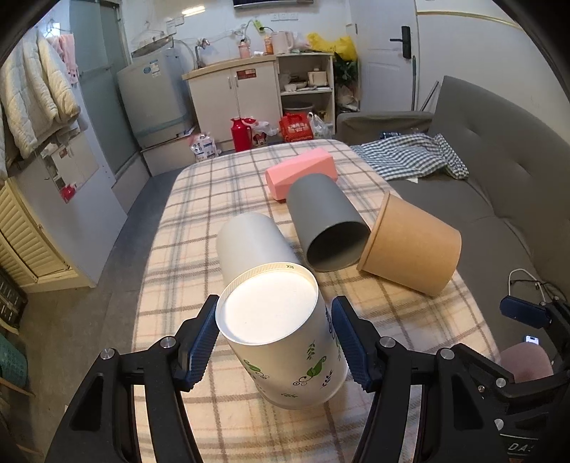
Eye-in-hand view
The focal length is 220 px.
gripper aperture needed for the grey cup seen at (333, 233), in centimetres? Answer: Something like 6.3 centimetres.
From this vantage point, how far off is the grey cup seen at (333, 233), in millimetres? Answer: It's about 260 millimetres away.
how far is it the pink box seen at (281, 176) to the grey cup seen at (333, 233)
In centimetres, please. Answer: ~10.8 centimetres
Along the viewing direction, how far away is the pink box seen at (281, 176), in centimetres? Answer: 29.4 centimetres or so.
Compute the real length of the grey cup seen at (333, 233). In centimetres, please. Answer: It comes to about 11.4 centimetres.
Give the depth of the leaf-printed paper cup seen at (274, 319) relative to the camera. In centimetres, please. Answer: 8.8 centimetres from the camera.
